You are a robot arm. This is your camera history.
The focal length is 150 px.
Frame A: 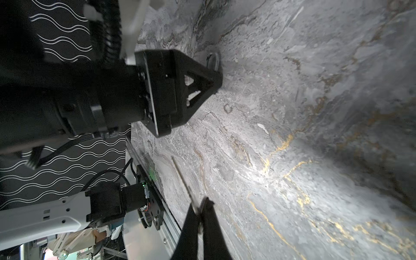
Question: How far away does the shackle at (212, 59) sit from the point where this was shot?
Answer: Approximately 20.0 centimetres.

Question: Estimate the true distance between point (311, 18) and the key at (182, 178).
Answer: Roughly 26.8 centimetres.

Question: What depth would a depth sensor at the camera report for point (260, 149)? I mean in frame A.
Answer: It's about 15.2 centimetres away.

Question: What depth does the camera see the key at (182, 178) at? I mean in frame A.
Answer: 28.0 centimetres.

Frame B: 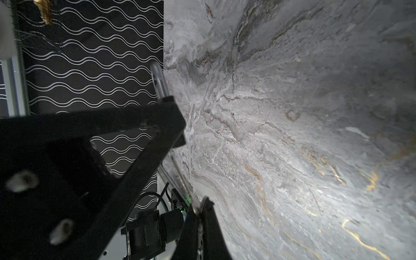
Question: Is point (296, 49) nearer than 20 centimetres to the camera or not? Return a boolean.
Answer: true

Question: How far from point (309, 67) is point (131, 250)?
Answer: Best guess: 40.3 centimetres.

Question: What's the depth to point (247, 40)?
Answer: Estimated at 20.4 centimetres.

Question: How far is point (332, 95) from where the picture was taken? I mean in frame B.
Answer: It's 12.8 centimetres away.

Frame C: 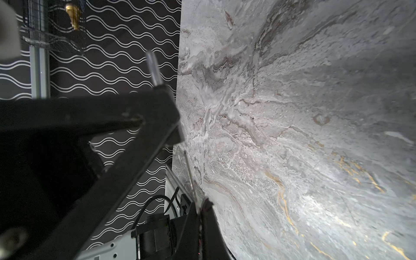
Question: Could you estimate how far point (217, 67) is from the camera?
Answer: Close to 31.7 centimetres.

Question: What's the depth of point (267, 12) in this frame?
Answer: The depth is 21.1 centimetres.

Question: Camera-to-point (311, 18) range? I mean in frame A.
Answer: Close to 11.3 centimetres.

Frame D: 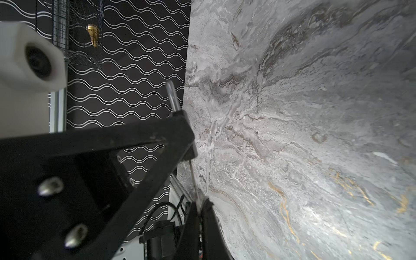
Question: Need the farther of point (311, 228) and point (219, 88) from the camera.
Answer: Point (219, 88), by depth.

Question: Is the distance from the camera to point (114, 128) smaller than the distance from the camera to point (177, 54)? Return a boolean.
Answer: true

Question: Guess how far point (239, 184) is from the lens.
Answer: It's roughly 28.2 centimetres from the lens.

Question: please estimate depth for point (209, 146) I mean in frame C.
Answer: Its depth is about 34.1 centimetres.

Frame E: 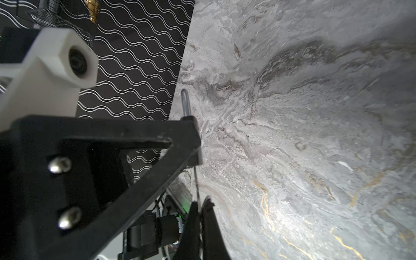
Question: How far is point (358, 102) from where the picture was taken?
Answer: Maybe 17.4 centimetres.

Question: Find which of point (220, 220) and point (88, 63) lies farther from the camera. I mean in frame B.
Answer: It's point (88, 63).

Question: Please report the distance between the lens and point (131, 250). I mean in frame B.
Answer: Estimated at 29.0 centimetres.

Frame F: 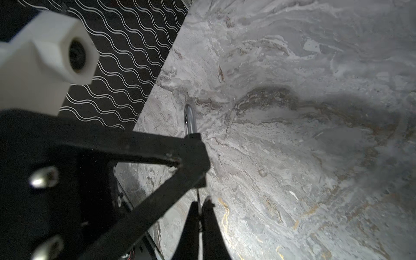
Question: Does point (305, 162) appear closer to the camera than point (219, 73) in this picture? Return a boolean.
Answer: true

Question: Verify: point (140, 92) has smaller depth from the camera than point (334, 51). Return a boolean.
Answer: false

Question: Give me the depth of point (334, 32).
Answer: The camera is 25.0 centimetres from point (334, 32).

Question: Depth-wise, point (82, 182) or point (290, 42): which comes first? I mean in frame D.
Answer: Pretty sure it's point (82, 182).

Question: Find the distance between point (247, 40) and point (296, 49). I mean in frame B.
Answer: The distance is about 7.5 centimetres.

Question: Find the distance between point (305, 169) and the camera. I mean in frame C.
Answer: Around 16.5 centimetres.

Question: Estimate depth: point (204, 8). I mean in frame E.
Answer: Maybe 49.9 centimetres.

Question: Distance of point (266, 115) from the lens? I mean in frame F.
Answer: Somewhere near 27.5 centimetres.

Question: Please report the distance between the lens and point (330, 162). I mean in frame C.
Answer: It's about 14.6 centimetres away.

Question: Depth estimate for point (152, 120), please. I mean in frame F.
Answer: Roughly 49.1 centimetres from the viewpoint.

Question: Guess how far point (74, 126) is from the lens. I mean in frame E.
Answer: 6.8 centimetres.

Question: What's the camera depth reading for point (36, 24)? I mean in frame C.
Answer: I'd say 38.2 centimetres.

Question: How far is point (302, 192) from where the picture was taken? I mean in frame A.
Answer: Point (302, 192) sits about 12.3 centimetres away.

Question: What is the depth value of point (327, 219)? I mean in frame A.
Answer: Its depth is about 11.1 centimetres.

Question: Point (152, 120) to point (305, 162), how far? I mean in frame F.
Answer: ~42.7 centimetres

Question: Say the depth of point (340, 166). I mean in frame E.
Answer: Roughly 17.7 centimetres from the viewpoint.

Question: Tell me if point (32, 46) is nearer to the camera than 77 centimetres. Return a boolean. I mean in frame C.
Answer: true

